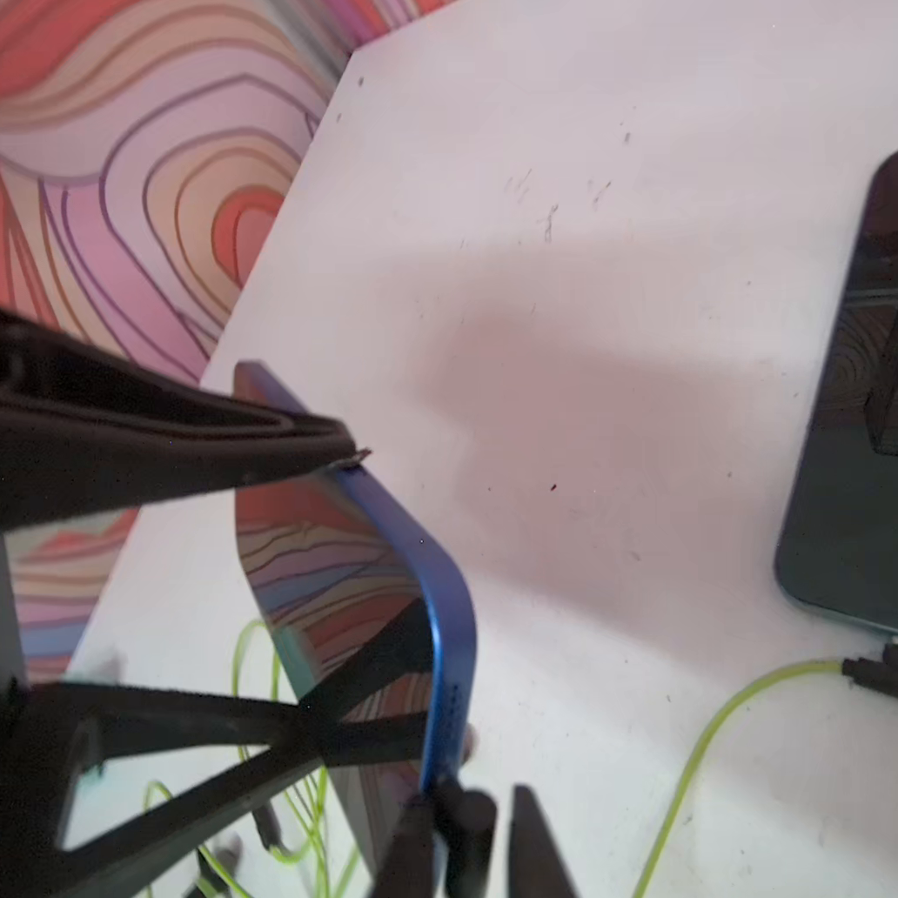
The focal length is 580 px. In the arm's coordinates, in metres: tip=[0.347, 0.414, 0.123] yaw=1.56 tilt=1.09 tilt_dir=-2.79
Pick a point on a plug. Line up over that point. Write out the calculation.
Plug: at (469, 853)
Going straight down, the gripper lands at: (479, 822)
Gap right in the picture ≈ -0.001 m
Gap up in the picture ≈ -0.004 m
Picture right, in the arm's axes = (cos(yaw), sin(yaw)) = (cos(1.56), sin(1.56)) = (0.011, 1.000)
Picture up, in the arm's axes = (-sin(yaw), cos(yaw)) = (-1.000, 0.011)
Move = gap right × picture right + gap up × picture up = -0.001 × (0.011, 1.000) + (-0.004) × (-1.000, 0.011) = (0.004, -0.001) m
Goal = tip + move = (0.347, 0.414) + (0.004, -0.001) = (0.351, 0.413) m
Length of the move = √(0.004² + (-0.001)²) = 0.004 m
Already lined up (within 0.02 m)? 0.004 < 0.02, so yes
